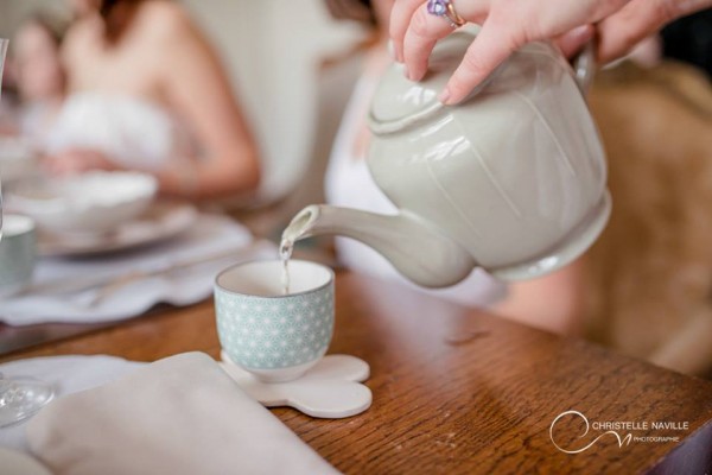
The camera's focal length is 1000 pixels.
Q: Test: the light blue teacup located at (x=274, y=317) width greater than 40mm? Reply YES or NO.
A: YES
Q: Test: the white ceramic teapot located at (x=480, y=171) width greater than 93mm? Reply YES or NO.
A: YES
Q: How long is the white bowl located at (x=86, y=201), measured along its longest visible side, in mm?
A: Roughly 133mm at its longest.
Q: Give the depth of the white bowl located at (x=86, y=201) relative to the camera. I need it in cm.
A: 94.8cm from the camera.
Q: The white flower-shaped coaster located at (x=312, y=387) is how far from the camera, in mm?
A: Looks like 628mm.
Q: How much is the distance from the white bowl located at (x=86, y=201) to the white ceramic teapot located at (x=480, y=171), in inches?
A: Best guess: 18.6in.
